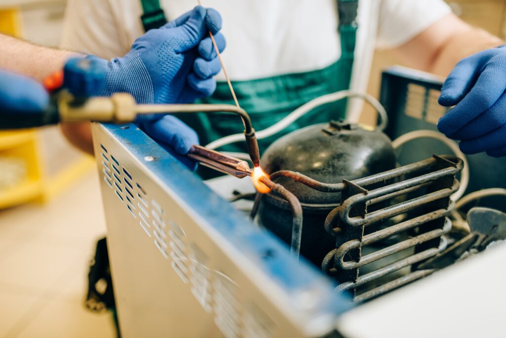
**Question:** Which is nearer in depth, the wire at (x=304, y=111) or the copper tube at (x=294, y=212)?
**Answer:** copper tube

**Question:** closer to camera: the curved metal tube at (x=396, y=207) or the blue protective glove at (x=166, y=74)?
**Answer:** curved metal tube

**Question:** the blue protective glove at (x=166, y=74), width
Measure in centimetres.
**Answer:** 10.7

